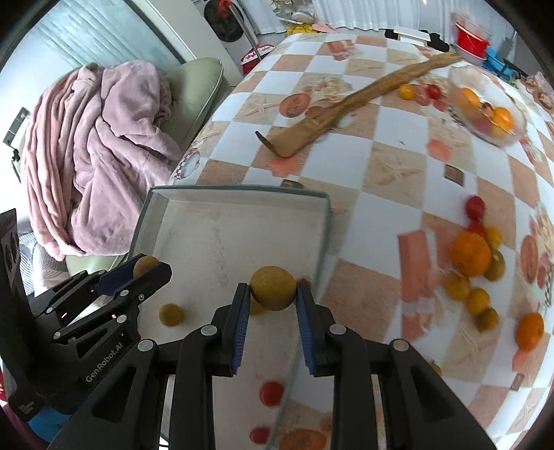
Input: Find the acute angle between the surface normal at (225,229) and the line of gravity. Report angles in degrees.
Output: 1
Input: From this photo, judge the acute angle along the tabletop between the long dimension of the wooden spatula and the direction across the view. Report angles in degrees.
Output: 33
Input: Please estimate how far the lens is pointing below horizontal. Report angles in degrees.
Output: 63
